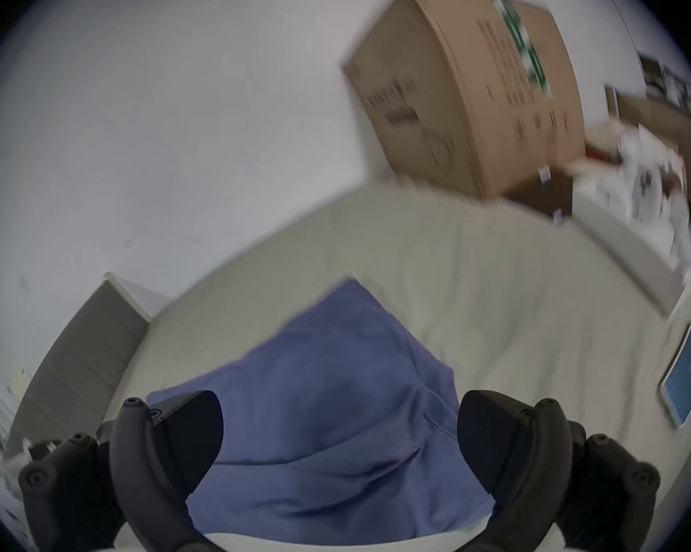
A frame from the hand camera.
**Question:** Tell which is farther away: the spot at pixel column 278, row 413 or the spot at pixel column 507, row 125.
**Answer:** the spot at pixel column 507, row 125

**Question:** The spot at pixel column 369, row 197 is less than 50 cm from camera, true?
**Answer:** no

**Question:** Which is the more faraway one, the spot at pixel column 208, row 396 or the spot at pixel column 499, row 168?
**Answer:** the spot at pixel column 499, row 168

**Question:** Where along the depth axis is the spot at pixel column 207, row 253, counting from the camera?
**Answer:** 97.0 cm

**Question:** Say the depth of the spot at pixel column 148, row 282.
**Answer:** 95.5 cm

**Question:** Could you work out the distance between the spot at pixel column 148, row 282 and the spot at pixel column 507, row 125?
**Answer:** 156.4 cm

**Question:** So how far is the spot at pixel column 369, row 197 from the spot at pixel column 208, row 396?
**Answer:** 76.0 cm

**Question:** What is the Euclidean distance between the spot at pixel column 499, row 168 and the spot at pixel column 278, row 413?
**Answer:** 62.9 cm

